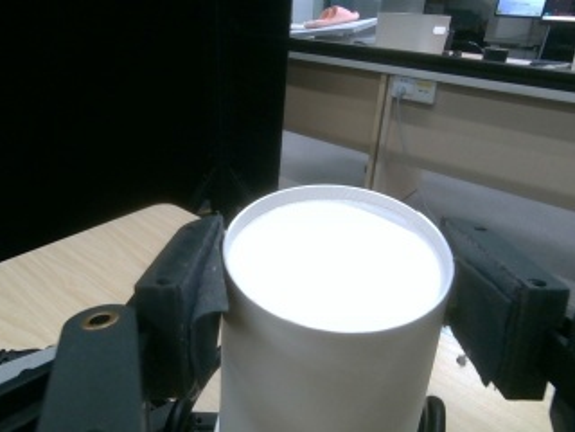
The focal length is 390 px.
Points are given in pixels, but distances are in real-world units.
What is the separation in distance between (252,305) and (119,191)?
120.2 centimetres

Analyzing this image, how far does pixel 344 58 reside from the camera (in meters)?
1.096

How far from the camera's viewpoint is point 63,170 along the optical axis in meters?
1.043

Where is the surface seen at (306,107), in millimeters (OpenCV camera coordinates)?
(89, -504, 1809)

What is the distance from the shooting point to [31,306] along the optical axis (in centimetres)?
35.4

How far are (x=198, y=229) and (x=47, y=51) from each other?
1092 millimetres

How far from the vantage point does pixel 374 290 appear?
0.082 m

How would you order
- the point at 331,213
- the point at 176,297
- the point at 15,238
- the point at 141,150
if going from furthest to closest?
the point at 141,150, the point at 15,238, the point at 331,213, the point at 176,297

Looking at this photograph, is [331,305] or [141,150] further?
[141,150]

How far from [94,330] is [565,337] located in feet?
0.260

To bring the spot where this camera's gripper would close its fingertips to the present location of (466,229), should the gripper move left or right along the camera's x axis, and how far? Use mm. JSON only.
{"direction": "right", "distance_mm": 32}

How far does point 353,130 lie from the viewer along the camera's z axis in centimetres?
169.3

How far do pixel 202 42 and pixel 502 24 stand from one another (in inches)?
109.14

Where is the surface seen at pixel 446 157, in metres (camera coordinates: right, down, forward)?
(0.607, -0.223, 1.476)

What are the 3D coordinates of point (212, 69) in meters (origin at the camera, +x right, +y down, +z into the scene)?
(-0.227, -0.449, 1.198)

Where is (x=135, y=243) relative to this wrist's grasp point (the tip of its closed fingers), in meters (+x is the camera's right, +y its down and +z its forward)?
(-0.185, 0.026, 0.340)

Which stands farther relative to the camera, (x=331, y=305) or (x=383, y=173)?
(x=383, y=173)

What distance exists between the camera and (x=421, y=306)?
0.079 metres

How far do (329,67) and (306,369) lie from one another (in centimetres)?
171.9

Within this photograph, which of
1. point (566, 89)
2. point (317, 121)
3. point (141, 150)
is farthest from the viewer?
point (317, 121)

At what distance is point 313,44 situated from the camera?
1.151 metres

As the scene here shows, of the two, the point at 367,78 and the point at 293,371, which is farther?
the point at 367,78

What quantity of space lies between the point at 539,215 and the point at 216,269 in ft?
7.357

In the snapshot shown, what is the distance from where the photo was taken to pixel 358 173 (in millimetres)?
2231

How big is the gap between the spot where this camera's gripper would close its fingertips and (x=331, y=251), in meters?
0.020

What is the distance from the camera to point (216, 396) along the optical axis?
28.1 centimetres

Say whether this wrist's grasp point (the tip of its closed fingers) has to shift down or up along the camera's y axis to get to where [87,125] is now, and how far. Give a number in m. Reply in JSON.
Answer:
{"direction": "up", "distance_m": 0.251}
